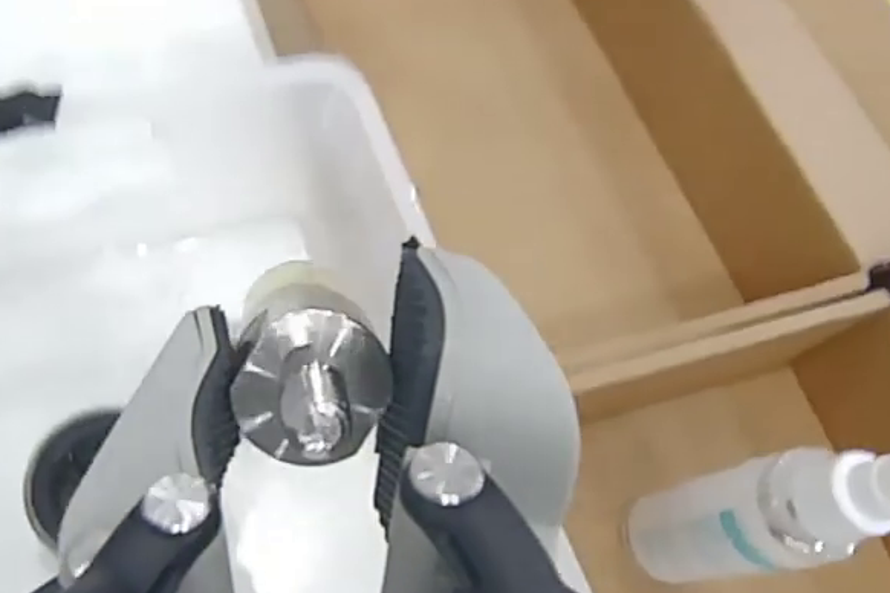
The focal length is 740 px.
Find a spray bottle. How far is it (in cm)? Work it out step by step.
Location: (782, 503)
Opposite edges: (777, 454), (803, 570)
Size in pixels = √((803 − 777)² + (570 − 454)²) = 119 px
True size ≈ 4.0 cm
Distance from the camera = focal length × true size ÷ size in pixels = 740 × 4.0 ÷ 119 = 24.9 cm
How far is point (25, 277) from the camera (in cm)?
33.0
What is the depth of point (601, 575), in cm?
31.4
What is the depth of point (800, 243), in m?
0.35
